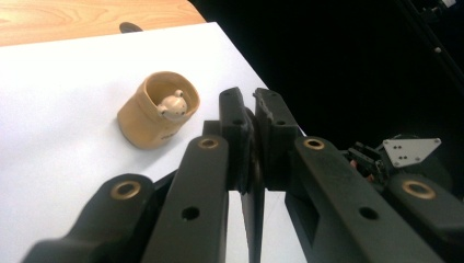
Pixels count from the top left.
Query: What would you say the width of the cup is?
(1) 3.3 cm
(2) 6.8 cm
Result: 2
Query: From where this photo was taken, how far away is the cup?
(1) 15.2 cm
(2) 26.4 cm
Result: 2
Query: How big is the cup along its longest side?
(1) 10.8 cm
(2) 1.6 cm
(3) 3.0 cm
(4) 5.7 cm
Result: 1
